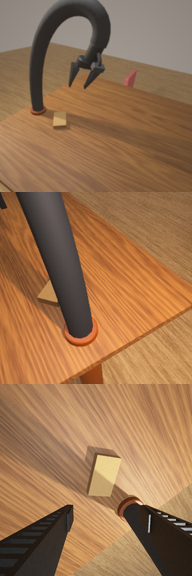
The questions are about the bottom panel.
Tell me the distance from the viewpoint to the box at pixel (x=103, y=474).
About 39.7 cm
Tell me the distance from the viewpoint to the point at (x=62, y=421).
About 33.6 cm
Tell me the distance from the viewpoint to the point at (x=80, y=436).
About 36.1 cm
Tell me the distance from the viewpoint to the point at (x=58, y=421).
About 33.3 cm
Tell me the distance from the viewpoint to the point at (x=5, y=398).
About 29.0 cm
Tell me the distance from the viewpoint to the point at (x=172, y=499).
About 194.0 cm
